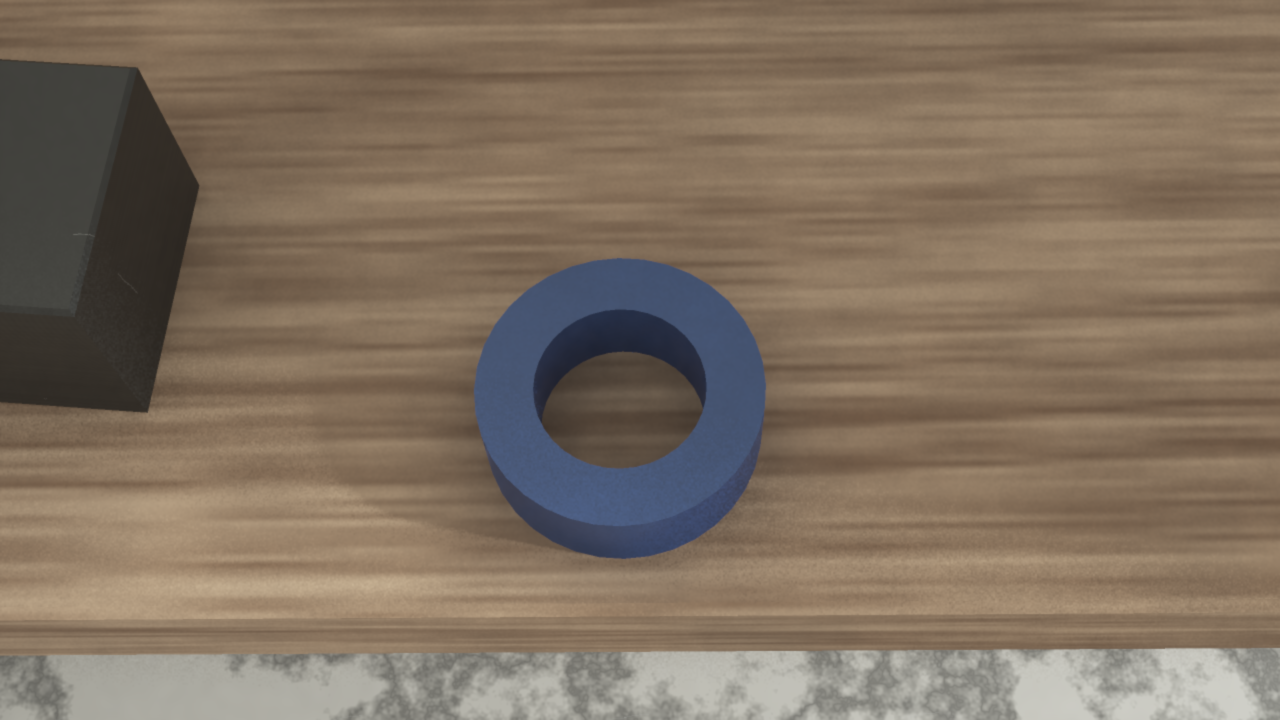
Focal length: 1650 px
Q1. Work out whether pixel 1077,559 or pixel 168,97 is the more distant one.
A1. pixel 168,97

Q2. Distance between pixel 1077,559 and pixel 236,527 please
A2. approximately 16 cm

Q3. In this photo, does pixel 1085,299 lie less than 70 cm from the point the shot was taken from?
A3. yes

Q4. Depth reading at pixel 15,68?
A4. approximately 31 cm

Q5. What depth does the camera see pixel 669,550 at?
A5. approximately 31 cm

